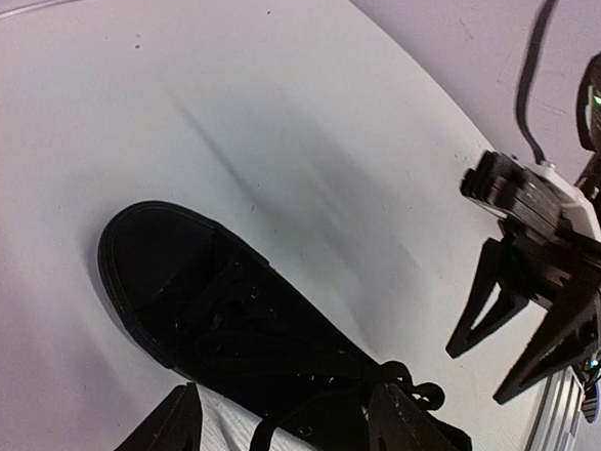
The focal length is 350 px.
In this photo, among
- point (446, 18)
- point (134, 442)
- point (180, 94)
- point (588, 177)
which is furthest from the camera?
point (446, 18)

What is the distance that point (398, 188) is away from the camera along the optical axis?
0.359 metres

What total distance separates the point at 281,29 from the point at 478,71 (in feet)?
1.205

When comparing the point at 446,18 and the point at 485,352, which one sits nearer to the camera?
the point at 485,352

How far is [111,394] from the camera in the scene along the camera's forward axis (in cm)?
16.2

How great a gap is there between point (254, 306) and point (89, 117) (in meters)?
0.201

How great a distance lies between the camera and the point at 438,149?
1.450ft

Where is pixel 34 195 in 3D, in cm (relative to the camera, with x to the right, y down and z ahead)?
(-18.1, -2.0, 18.9)

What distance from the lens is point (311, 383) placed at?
0.533ft

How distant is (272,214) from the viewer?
0.887 feet

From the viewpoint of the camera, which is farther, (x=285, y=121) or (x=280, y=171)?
(x=285, y=121)

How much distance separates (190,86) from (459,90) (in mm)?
499

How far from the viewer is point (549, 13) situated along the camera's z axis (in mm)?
400

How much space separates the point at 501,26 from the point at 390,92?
0.886 ft

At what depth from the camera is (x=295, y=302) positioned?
0.673ft

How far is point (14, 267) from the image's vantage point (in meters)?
0.164

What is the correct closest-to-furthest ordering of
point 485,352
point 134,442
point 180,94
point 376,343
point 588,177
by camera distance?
point 134,442 → point 588,177 → point 376,343 → point 180,94 → point 485,352

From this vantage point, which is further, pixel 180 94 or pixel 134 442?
pixel 180 94

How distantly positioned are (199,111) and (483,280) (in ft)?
0.854

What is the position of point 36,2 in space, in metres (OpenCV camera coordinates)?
(-0.303, -0.258, 0.263)

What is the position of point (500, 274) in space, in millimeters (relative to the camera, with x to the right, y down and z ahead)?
(128, 31, 198)

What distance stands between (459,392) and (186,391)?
0.904ft

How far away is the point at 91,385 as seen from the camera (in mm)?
158
